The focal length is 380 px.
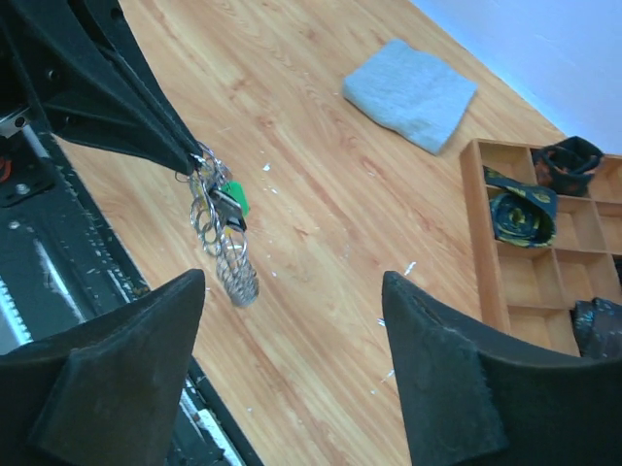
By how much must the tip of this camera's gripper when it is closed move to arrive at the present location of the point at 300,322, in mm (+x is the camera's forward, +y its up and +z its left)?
(328, -97, 3)

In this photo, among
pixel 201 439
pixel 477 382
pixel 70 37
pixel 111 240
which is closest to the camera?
pixel 477 382

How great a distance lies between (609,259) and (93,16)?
0.63m

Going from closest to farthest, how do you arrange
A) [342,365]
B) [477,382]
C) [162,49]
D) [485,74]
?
[477,382] → [342,365] → [162,49] → [485,74]

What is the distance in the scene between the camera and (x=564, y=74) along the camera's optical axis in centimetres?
62.7

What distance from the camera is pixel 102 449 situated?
78mm

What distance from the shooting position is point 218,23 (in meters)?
0.68

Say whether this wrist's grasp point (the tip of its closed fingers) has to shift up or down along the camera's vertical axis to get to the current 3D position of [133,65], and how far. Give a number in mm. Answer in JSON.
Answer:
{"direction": "up", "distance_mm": 104}

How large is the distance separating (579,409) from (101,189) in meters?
0.58

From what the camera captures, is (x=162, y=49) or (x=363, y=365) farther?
(x=162, y=49)

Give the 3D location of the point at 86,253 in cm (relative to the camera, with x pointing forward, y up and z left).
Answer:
(48.2, -3.0, 28.5)

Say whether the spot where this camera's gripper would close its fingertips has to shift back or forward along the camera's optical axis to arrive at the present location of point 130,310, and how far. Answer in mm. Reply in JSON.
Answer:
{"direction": "back", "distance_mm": 49}

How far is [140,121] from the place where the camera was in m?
0.20

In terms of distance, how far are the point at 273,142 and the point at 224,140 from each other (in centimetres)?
7.4

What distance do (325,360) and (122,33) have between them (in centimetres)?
39.3

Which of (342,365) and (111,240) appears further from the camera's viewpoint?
(111,240)

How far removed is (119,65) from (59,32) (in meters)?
0.03

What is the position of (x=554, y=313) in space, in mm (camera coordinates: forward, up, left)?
(486, -107, -320)

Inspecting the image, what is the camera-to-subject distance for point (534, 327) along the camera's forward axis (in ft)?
1.65

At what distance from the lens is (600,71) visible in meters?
0.59

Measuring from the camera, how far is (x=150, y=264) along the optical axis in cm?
48.6

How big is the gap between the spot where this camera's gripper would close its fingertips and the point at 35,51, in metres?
0.16

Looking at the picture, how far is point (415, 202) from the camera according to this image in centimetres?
56.9

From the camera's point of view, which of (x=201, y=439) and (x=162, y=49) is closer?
(x=201, y=439)

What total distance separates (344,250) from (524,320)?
0.26 meters

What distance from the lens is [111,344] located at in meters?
0.08

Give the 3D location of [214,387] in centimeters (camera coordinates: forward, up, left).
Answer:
(43.5, -18.2, 10.8)
